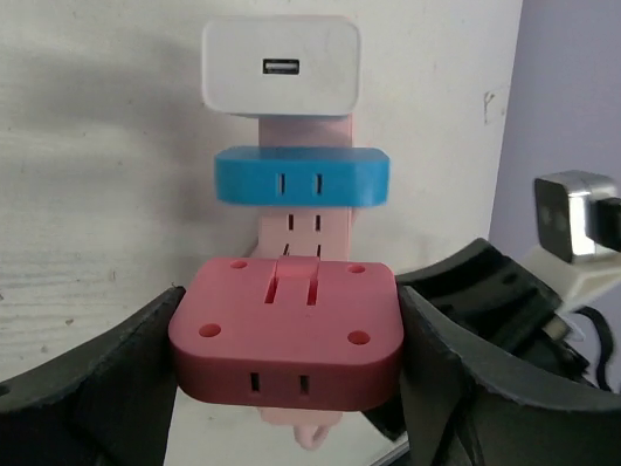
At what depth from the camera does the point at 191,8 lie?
24.5cm

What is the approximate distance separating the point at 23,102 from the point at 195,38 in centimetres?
9.8

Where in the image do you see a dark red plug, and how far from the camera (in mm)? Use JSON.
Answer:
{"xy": [284, 327], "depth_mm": 122}

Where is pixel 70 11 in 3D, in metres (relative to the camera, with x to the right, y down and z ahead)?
(-0.106, -0.098, 0.199)

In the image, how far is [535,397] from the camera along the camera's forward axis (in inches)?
2.51

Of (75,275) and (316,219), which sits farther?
(75,275)

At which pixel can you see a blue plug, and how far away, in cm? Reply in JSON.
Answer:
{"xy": [301, 175], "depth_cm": 15.2}

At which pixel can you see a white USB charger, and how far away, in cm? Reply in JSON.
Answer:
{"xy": [281, 67], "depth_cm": 14.8}

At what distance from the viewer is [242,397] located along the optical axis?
11.7 cm

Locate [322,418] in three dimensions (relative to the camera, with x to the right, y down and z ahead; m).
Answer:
(0.005, 0.076, 0.189)

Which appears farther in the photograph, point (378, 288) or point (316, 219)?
point (316, 219)

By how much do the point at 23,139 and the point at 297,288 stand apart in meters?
0.141

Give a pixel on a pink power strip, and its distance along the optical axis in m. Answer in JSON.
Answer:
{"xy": [306, 223], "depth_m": 0.176}

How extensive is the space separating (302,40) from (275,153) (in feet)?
0.128

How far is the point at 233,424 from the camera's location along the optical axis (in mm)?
316

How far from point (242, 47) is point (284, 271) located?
0.074 m

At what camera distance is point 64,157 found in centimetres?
20.7

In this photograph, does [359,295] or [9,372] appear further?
[9,372]

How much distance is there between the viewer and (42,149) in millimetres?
199

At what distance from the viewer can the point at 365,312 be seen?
0.129 metres

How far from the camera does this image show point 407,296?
0.130m
